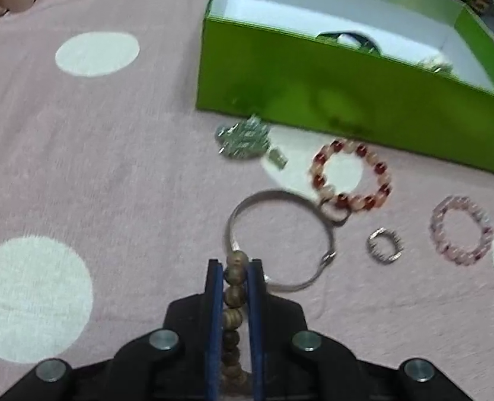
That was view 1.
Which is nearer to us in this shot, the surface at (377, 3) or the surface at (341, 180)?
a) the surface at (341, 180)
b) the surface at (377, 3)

a

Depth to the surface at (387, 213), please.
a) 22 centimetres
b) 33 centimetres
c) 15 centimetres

a

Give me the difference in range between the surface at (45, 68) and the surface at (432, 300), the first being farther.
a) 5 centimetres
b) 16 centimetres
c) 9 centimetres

a

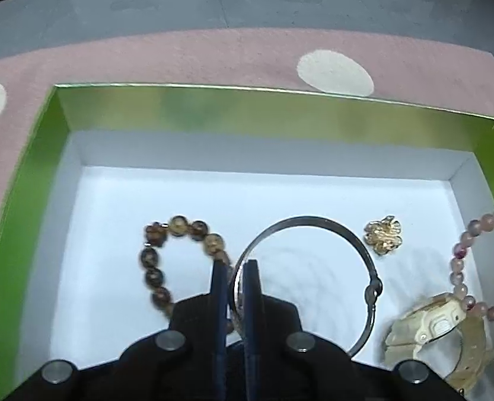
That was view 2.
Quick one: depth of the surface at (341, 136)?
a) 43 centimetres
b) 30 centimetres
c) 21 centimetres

c

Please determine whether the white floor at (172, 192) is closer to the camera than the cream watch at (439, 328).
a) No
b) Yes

a

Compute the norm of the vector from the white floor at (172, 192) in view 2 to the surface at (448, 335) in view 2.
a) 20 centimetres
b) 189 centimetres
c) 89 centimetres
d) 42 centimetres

a

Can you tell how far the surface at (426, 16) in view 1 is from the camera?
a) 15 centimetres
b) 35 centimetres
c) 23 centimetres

b

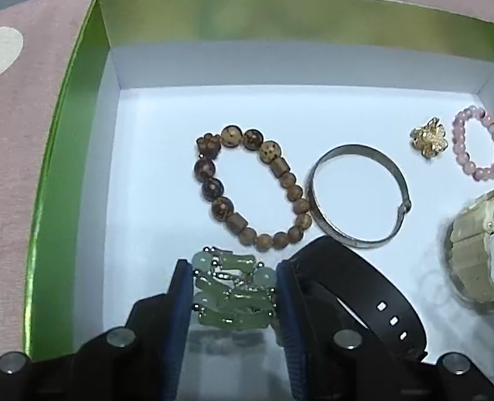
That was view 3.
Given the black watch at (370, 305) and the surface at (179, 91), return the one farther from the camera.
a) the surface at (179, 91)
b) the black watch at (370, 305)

a

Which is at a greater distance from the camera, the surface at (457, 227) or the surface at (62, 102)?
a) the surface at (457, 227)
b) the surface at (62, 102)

a

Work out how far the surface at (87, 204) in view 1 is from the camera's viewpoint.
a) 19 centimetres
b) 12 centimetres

a

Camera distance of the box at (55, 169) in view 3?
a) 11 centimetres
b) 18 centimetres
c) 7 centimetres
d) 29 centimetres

a

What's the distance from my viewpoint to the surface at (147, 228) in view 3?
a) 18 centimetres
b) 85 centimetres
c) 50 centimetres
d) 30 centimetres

a

